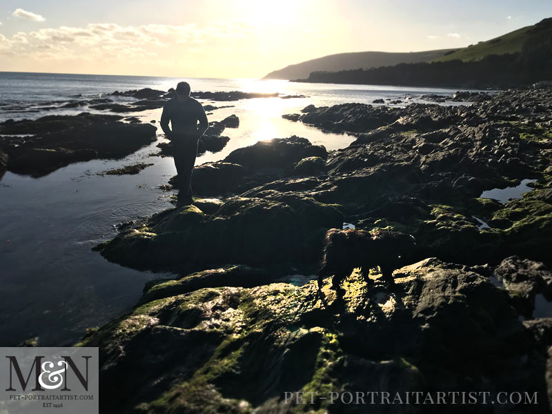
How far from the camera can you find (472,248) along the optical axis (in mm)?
8930

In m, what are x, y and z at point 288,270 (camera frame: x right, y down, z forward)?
(0.39, 1.97, 9.50)

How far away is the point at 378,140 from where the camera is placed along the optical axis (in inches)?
1032

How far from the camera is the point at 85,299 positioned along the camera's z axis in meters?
8.13

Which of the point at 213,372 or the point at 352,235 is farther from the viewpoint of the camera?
the point at 352,235

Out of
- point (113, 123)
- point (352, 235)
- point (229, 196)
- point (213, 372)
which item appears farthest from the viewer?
point (113, 123)

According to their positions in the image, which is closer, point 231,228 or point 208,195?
point 231,228

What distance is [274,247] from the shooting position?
10.3 metres

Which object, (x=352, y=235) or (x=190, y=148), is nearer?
(x=352, y=235)

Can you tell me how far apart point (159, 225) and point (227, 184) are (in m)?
7.16

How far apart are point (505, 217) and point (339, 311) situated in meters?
7.81

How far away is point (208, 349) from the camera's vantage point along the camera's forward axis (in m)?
5.55

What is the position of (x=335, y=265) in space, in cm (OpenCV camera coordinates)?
(139, 136, 718)

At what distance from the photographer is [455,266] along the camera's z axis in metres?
6.79

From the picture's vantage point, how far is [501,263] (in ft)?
23.9

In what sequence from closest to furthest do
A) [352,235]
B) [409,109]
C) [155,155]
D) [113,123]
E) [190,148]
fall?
1. [352,235]
2. [190,148]
3. [155,155]
4. [113,123]
5. [409,109]

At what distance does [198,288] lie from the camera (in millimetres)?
8094

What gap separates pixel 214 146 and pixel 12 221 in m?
19.9

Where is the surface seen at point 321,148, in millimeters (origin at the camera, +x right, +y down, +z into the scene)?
(3632, -4615, 24391)

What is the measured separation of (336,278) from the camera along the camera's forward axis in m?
7.12

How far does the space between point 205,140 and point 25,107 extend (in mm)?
48880

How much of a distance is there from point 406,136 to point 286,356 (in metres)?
23.3

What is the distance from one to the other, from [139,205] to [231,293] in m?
9.79
